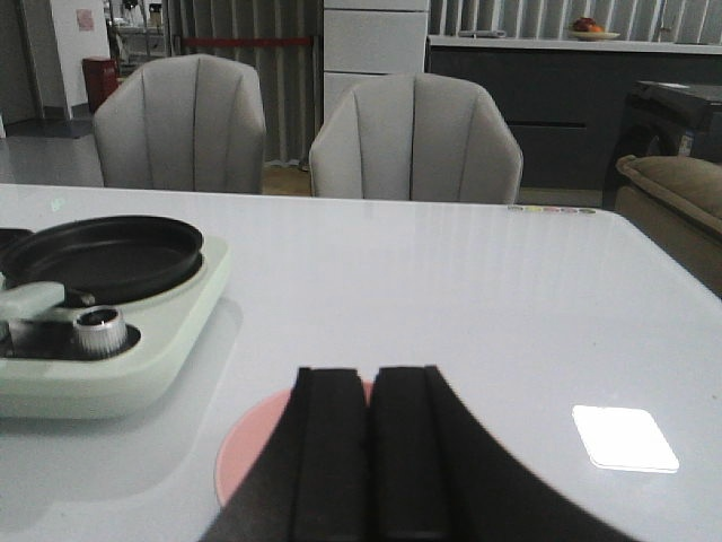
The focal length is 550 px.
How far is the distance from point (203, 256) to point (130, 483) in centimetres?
22.7

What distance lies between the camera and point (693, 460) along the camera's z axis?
38.7cm

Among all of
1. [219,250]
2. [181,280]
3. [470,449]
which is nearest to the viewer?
[470,449]

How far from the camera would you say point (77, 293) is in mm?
431

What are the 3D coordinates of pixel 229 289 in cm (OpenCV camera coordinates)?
(-14.1, 3.5, 61.0)

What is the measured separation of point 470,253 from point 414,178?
0.643m

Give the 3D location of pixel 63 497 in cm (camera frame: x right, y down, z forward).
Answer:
(-18.1, 14.8, 34.5)

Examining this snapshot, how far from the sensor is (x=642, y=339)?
536mm

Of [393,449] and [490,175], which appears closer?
[393,449]

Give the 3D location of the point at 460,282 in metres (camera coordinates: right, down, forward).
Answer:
(0.119, 0.029, 0.642)

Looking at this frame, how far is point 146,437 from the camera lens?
0.396 metres

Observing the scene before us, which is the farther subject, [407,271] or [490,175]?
[490,175]

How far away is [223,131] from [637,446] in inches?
54.79

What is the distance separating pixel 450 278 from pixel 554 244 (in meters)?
0.196

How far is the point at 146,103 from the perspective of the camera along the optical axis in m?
1.569

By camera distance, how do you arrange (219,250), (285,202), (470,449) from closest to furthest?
(470,449)
(219,250)
(285,202)

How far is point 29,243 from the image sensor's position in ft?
1.682

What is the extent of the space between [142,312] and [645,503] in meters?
0.377

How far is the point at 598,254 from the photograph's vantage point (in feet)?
2.392

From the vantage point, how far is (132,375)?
0.369 m

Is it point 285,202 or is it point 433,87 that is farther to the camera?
point 433,87

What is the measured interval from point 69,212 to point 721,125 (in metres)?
1.697

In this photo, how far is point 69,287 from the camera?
0.429 m
